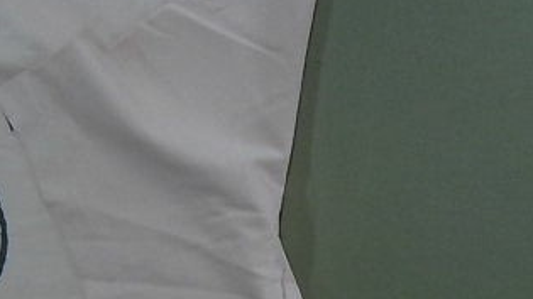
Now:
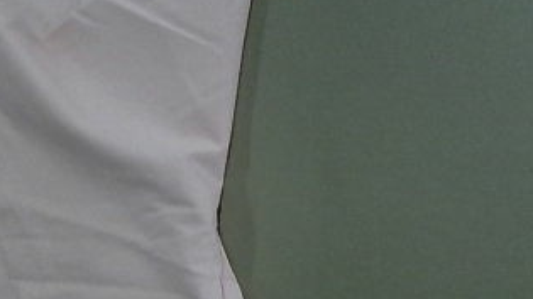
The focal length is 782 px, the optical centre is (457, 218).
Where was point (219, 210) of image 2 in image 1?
[280, 215]
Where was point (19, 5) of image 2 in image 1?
[89, 15]
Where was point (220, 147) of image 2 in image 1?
[283, 154]
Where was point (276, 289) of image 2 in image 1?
[335, 292]
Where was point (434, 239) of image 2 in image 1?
[488, 246]
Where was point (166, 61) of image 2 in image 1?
[231, 71]
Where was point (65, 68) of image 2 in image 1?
[133, 76]
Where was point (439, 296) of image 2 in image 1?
out of view
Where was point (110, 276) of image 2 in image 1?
[174, 276]
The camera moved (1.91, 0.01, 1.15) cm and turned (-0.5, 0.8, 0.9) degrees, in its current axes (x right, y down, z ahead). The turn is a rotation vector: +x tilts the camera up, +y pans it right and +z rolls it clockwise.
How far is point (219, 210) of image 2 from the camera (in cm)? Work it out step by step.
Same point in image 1: (280, 215)
Lens distortion: small
With the camera's turn undone = (280, 215) rotated by (0.5, -0.8, -0.9) degrees = (268, 211)
Shift in x = 268 - 219 = 49 px
Pixels from centre = 268 - 457 = -189 px
Depth = (focal length * move right - pixels from centre * move ahead) / shift = (782 * 1.91 - (-189) * 1.15) / 49 = (1493.62 - (-217.35)) / 49 = 1710.97 / 49 = 34.9 cm
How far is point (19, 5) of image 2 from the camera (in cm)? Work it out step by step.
Same point in image 1: (89, 15)
Lens distortion: small
With the camera's turn undone = (89, 15) rotated by (0.5, -0.8, -0.9) degrees = (71, 12)
Shift in x = 71 - 19 = 52 px
Pixels from centre = 71 - 457 = -386 px
Depth = (focal length * move right - pixels from centre * move ahead) / shift = (782 * 1.91 - (-386) * 1.15) / 52 = (1493.62 - (-443.9)) / 52 = 1937.52 / 52 = 37.3 cm
